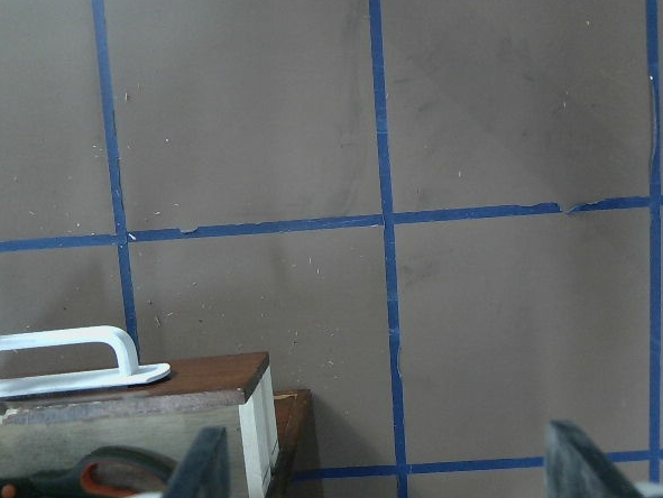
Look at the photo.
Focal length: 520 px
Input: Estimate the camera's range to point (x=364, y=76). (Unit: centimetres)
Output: 45.5
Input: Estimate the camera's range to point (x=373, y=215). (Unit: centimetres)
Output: 46.8
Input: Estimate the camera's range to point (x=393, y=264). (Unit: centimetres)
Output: 47.2
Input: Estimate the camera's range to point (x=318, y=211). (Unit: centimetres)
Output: 47.0
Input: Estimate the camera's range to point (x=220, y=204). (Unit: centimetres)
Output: 47.3
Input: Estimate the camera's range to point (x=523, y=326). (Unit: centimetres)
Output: 47.3
